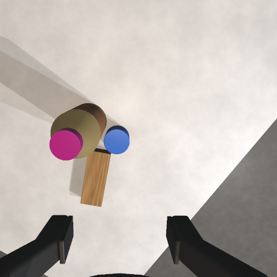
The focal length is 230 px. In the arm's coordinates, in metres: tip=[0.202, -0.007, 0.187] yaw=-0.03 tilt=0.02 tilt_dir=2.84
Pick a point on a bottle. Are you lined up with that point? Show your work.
Bottle: pixel (77, 131)
Where the gripper would land: (123, 135)
Offset right in the picture ~ -0.046 m
Offset up in the picture ~ 0.028 m
Picture right, in the arm's axes = (cos(yaw), sin(yaw)) = (cos(-0.03), sin(-0.03)) = (1.000, -0.030)
Picture up, in the arm's axes = (-sin(yaw), cos(yaw)) = (0.030, 1.000)
Move = offset right * picture right + offset up * picture up = -0.046 * (1.000, -0.030) + 0.028 * (0.030, 1.000) = (-0.045, 0.029) m
Target = tip + move = (0.202, -0.007) + (-0.045, 0.029) = (0.157, 0.022) m
Length of the move = sqrt((-0.045)**2 + 0.029**2) = 0.054 m
Lined up (within 0.02 m)? 0.054 >= 0.02, so no
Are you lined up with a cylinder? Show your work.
Cylinder: pixel (116, 139)
Where the gripper would land: (123, 135)
Offset right in the picture ~ -0.010 m
Offset up in the picture ~ -0.006 m
Picture right, in the arm's axes = (cos(yaw), sin(yaw)) = (cos(-0.03), sin(-0.03)) = (1.000, -0.030)
Picture up, in the arm's axes = (-sin(yaw), cos(yaw)) = (0.030, 1.000)
Move = offset right * picture right + offset up * picture up = -0.010 * (1.000, -0.030) + (-0.006) * (0.030, 1.000) = (-0.010, -0.006) m
Target = tip + move = (0.202, -0.007) + (-0.010, -0.006) = (0.192, -0.013) m
Length of the move = sqrt((-0.010)**2 + (-0.006)**2) = 0.012 m
Lined up (within 0.02 m)? 0.012 < 0.02, so yes
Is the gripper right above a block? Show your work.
Block: pixel (95, 177)
Where the gripper would land: (123, 135)
Offset right in the picture ~ -0.044 m
Offset up in the picture ~ -0.070 m
Picture right, in the arm's axes = (cos(yaw), sin(yaw)) = (cos(-0.03), sin(-0.03)) = (1.000, -0.030)
Picture up, in the arm's axes = (-sin(yaw), cos(yaw)) = (0.030, 1.000)
Move = offset right * picture right + offset up * picture up = -0.044 * (1.000, -0.030) + (-0.070) * (0.030, 1.000) = (-0.046, -0.069) m
Target = tip + move = (0.202, -0.007) + (-0.046, -0.069) = (0.156, -0.076) m
Length of the move = sqrt((-0.046)**2 + (-0.069)**2) = 0.083 m
Lined up (within 0.02 m)? 0.083 >= 0.02, so no
